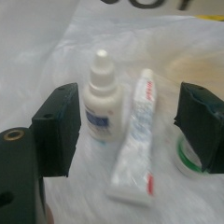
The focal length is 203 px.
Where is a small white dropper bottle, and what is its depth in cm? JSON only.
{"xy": [102, 100], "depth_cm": 13.8}
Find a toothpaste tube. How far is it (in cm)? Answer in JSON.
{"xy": [135, 140], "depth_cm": 16.9}
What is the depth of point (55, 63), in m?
0.233
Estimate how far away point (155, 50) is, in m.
0.235
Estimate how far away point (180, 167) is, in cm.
16.7
